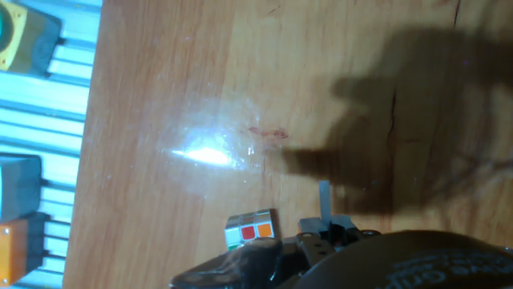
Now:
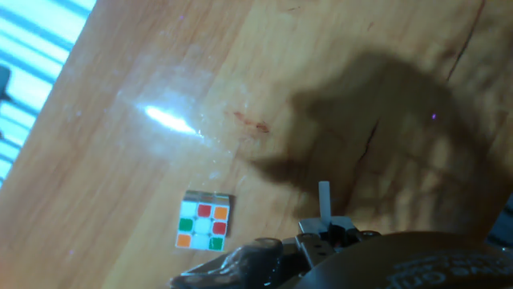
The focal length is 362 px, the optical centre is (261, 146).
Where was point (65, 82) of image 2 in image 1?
[88, 152]
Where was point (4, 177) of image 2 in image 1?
[65, 255]
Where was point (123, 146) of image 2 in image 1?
[157, 194]
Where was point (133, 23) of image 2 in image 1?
[131, 78]
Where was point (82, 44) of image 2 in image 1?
[93, 111]
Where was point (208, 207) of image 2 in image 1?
[251, 228]
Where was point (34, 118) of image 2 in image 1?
[73, 194]
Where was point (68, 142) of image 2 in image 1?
[108, 205]
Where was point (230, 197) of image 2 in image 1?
[271, 211]
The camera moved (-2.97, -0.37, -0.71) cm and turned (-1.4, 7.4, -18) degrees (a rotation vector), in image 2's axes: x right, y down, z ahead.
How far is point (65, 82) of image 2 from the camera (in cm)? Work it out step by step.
In image 1: (88, 152)
Lens distortion: small
Corrected for the turn = (88, 152) rotated by (1.4, -7.4, 18) degrees = (36, 78)
Shift in x = 36 - 65 = -29 px
Pixels from centre = 36 - 261 = -225 px
Depth = (focal length * move right - pixels from centre * move ahead) / shift = (362 * (-2.97) - (-225) * (-0.71)) / (-29) = (-1075.14 - 159.75) / (-29) = -1234.89 / (-29) = 42.6 cm
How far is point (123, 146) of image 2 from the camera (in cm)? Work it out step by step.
In image 1: (157, 194)
Lens distortion: small
Corrected for the turn = (157, 194) rotated by (1.4, -7.4, 18) degrees = (96, 144)
Shift in x = 96 - 123 = -27 px
Pixels from centre = 96 - 261 = -165 px
Depth = (focal length * move right - pixels from centre * move ahead) / shift = (362 * (-2.97) - (-165) * (-0.71)) / (-27) = (-1075.14 - 117.15) / (-27) = -1192.29 / (-27) = 44.2 cm
